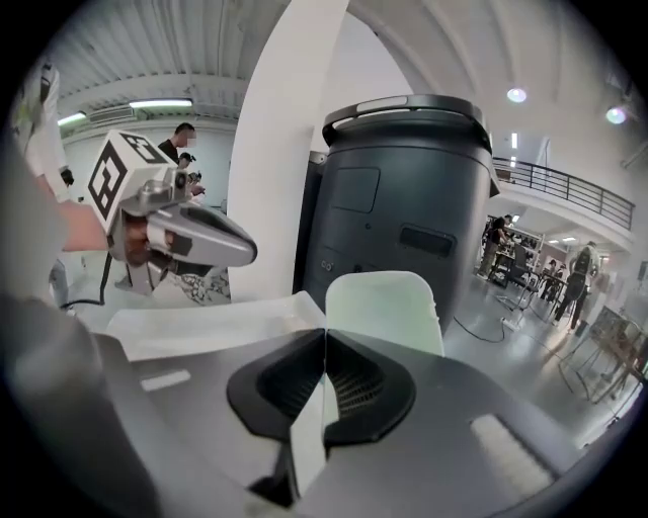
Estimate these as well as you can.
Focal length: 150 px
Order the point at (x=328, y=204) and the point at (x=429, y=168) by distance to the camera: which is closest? the point at (x=429, y=168)
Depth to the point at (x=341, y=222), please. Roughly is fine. 45 cm
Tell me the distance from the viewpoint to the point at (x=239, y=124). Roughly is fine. 31 cm
